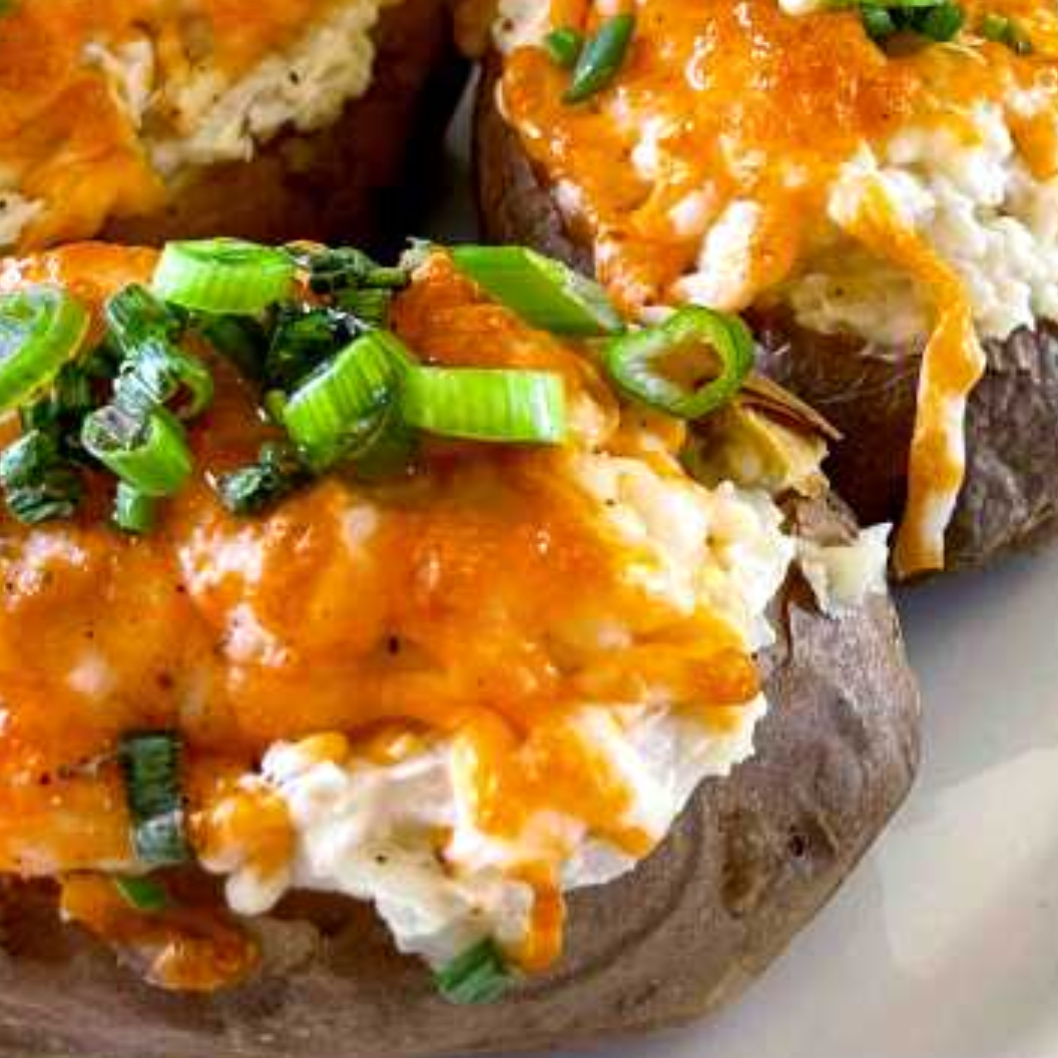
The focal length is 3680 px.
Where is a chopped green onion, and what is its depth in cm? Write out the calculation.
Pixel: (539, 290)
Opposite edges: (452, 247), (620, 329)
Apparent size = √((620 − 452)² + (329 − 247)²) = 187 px
True size ≈ 2.0 cm
Distance = focal length × true size / apparent size = 3680 × 2.0 / 187 = 39.4 cm
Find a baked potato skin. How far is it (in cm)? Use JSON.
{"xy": [882, 389], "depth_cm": 43.4}
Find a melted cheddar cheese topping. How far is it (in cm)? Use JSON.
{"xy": [810, 139], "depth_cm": 43.2}
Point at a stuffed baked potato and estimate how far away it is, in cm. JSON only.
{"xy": [834, 160], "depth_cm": 43.1}
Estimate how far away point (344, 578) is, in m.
0.37
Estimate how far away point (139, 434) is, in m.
0.38
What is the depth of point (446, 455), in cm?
37.8
